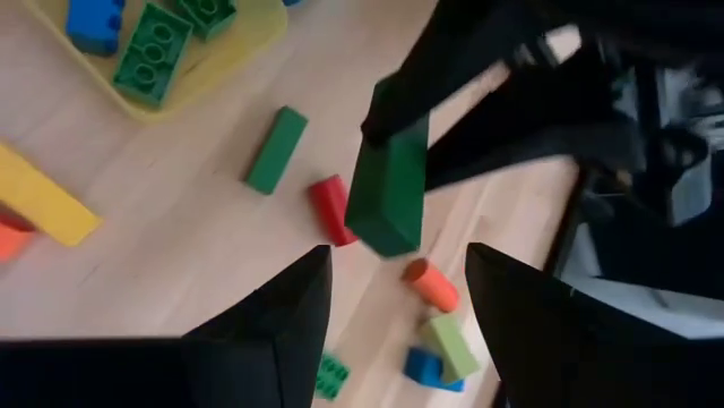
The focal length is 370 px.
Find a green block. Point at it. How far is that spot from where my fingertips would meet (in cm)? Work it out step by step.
Where the fingertips would meet: pixel (398, 265), depth: about 10.9 cm
Green block: pixel (290, 122), depth: about 31.4 cm
Forward = object depth - fingertip depth = 31.4 - 10.9 = 20.5 cm
Right of the fingertips: about -7.2 cm
Down from the fingertips: about -8.7 cm
Total distance = sqrt(forward^2 + right^2 + down^2) = sqrt(20.5^2 + (-7.2)^2 + (-8.7)^2) = 23.4 cm
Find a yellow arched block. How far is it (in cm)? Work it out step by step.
Position in the image: (31, 194)
Opposite edges: (24, 216), (51, 182)
Span in the image = sqrt((51 - 24)^2 + (216 - 182)^2) = 43 px
Physical span: about 2.5 cm
Distance = focal length * physical span / span in the image = 370 * 2.5 / 43 = 21.5 cm
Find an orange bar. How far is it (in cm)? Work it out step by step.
Position in the image: (423, 277)
Opposite edges: (410, 264), (456, 308)
Span in the image = sqrt((456 - 410)^2 + (308 - 264)^2) = 64 px
Physical span: about 6.8 cm
Distance = focal length * physical span / span in the image = 370 * 6.8 / 64 = 39.3 cm
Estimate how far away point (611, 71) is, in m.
0.127
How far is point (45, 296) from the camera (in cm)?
23.5
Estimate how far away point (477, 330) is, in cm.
44.9
